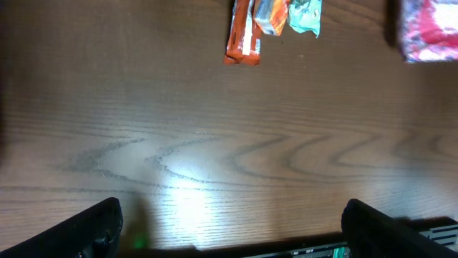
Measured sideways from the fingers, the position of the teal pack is 10cm right.
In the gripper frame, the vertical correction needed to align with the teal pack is 7cm up.
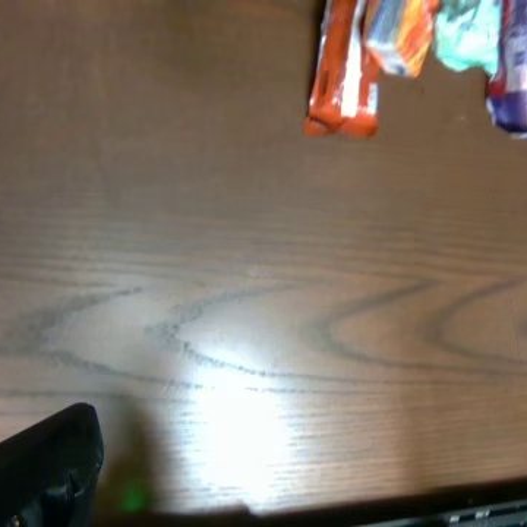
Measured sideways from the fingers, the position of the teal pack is 9cm right.
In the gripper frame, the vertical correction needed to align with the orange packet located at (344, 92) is 4cm up.
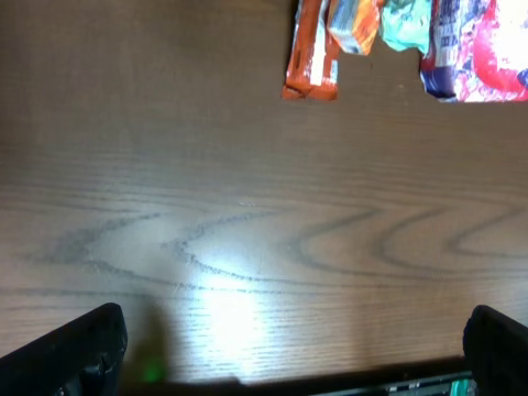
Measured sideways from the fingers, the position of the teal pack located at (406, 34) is 10cm right.
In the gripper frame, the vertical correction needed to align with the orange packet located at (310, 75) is 3cm up.
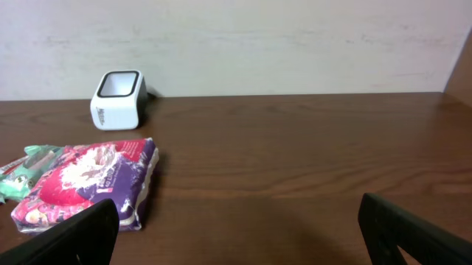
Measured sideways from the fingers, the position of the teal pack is 26cm left.
